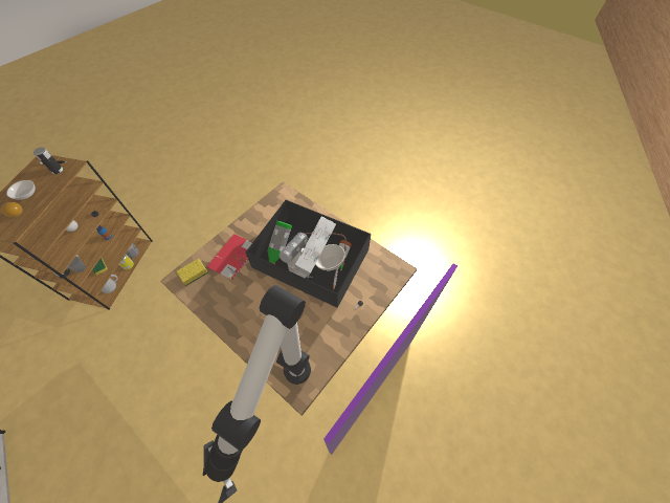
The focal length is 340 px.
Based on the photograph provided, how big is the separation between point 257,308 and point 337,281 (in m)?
0.334

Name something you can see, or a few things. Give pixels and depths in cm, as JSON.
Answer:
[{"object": "sponge", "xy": [192, 271], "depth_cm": 135.9}, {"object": "bowl", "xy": [331, 257], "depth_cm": 137.5}, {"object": "bottle", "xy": [278, 240], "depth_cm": 133.7}]

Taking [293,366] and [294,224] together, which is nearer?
[293,366]

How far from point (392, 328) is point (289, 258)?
105.3 cm

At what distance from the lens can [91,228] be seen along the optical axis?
191.3 centimetres

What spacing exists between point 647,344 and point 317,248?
2.142m

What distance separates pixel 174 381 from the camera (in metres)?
1.902

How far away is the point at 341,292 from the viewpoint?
4.162 ft

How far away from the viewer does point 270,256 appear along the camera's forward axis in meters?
1.354

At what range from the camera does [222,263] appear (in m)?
1.410

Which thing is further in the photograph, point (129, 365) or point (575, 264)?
point (575, 264)

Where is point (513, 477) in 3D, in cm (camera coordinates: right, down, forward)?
(87.6, 110.8, 166.3)

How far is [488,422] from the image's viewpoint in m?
1.791

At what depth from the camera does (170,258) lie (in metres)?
2.338

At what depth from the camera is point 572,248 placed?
7.806ft

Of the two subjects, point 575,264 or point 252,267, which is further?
point 575,264

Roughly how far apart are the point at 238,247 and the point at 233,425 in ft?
2.809

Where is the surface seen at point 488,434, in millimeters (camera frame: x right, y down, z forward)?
(798, 951, 1762)
